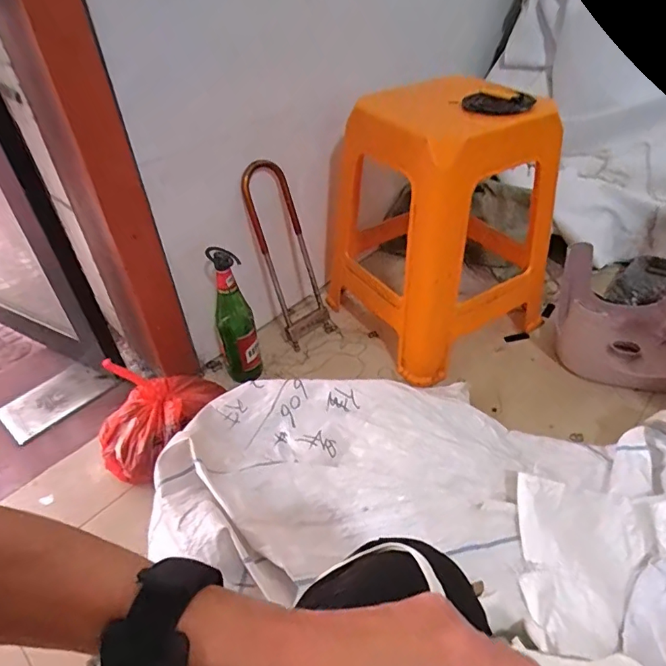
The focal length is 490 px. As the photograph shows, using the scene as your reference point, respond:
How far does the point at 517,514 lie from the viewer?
69.9 cm

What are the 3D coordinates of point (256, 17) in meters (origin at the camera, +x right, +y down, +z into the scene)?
(-0.129, -0.533, 0.831)

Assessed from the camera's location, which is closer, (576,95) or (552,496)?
(552,496)

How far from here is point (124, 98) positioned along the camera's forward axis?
0.702 meters

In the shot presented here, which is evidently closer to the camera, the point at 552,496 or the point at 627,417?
the point at 552,496

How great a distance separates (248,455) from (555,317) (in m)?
0.761

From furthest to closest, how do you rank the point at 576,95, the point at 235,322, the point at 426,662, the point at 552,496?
the point at 576,95 → the point at 235,322 → the point at 552,496 → the point at 426,662

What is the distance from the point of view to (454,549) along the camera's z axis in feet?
2.158

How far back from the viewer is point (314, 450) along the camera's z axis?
0.756 meters

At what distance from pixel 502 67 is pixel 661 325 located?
794 millimetres

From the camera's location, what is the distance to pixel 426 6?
1382 mm

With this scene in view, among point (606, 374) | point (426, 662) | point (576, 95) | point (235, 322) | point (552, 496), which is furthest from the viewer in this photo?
point (576, 95)

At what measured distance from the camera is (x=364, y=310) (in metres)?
1.113

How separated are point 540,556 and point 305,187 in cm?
88.3

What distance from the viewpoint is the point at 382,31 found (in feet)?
4.417

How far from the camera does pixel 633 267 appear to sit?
1.221m

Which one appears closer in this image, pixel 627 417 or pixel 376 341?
pixel 627 417

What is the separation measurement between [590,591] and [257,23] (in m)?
1.004

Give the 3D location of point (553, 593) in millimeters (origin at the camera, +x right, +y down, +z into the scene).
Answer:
(287, 339, 640)

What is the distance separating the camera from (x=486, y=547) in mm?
671

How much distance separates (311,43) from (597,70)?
0.687 metres

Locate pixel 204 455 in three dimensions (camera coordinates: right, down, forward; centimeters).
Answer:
(-18.2, 17.3, 69.4)

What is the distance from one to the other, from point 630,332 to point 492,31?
105.9 centimetres
